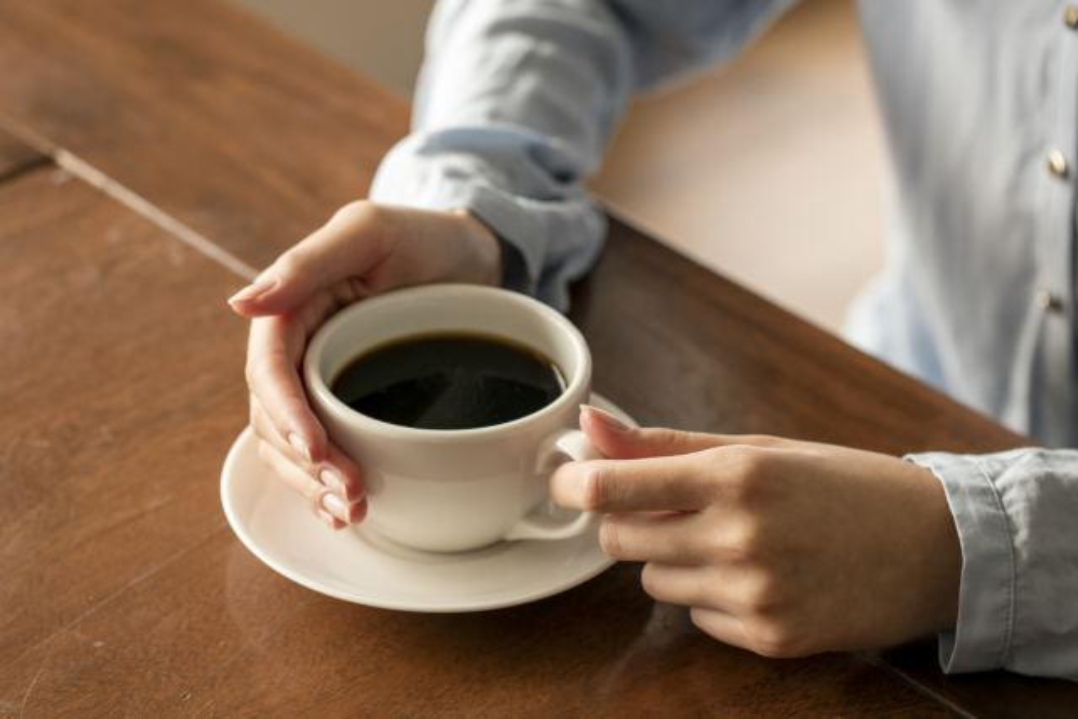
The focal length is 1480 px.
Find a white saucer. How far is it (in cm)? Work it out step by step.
Pixel: (386, 559)
Edges: (224, 512), (598, 573)
Span in pixels = sqrt((598 - 224)^2 + (573 - 512)^2) = 379 px
Physical span ≈ 13.1 cm
Distance from the camera = focal length * physical span / span in pixels = 1480 * 13.1 / 379 = 51.2 cm
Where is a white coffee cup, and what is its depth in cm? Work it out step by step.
Pixel: (458, 460)
Edges: (361, 302), (546, 537)
Span in pixels = sqrt((546 - 361)^2 + (537 - 302)^2) = 299 px
Physical span ≈ 10.2 cm
Distance from the camera = focal length * physical span / span in pixels = 1480 * 10.2 / 299 = 50.5 cm
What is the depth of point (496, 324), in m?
0.551
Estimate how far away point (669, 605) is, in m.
0.515
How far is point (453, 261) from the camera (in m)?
0.608
